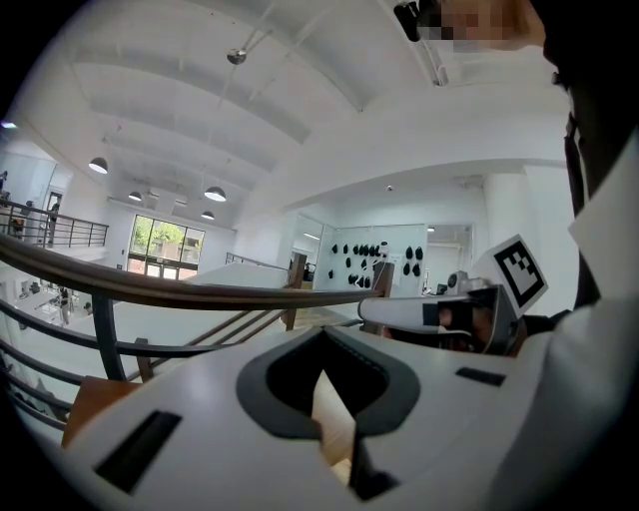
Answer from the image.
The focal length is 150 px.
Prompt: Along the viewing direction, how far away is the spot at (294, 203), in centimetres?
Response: 255.0

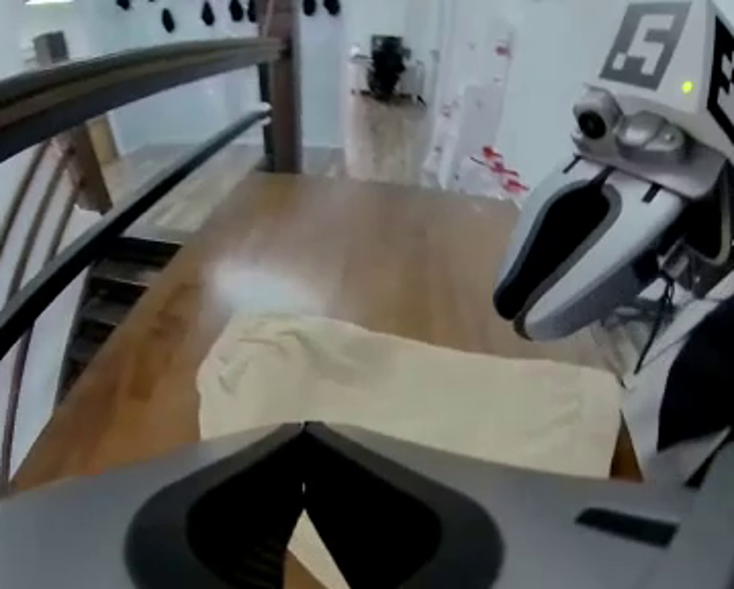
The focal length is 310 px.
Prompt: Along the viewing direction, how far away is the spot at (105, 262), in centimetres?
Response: 156.4

